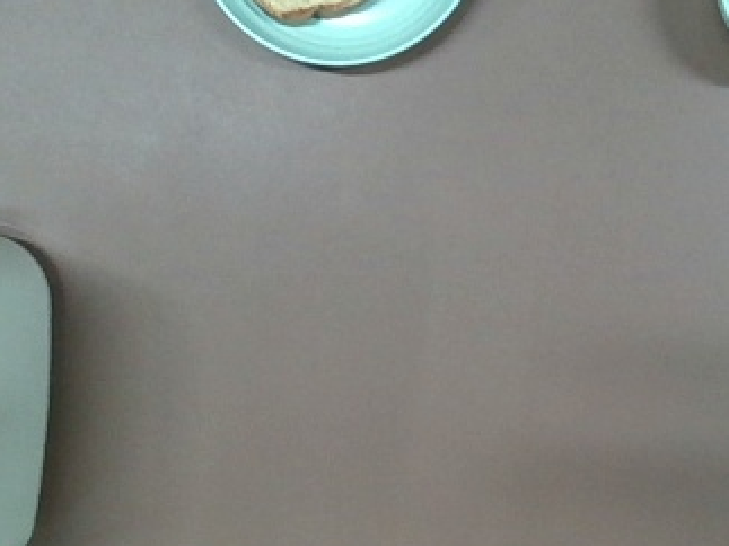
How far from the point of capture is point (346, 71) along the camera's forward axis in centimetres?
62.3

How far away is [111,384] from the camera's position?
2.157 feet

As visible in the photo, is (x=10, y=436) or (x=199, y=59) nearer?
(x=10, y=436)

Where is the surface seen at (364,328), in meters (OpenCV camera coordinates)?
(0.001, 0.040, 0.635)

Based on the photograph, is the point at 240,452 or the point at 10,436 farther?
the point at 240,452

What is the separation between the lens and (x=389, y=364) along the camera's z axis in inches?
25.02

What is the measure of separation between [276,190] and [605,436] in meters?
0.298

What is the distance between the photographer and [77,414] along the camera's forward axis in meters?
0.662

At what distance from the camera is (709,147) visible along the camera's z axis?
1.975 ft

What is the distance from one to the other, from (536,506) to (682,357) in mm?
154

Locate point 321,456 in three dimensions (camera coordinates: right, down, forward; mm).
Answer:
(-31, 137, 646)

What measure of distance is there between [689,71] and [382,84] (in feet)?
0.700

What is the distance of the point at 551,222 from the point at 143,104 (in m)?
0.299

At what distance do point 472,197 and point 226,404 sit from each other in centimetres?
23.5

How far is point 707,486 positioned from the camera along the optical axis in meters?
0.619

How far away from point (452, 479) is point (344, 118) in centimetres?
27.3

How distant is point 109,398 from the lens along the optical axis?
65.8 cm

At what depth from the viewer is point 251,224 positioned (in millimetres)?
638

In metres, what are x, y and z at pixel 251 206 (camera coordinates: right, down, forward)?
(-0.079, -0.047, 0.637)

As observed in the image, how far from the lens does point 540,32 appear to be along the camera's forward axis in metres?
0.607
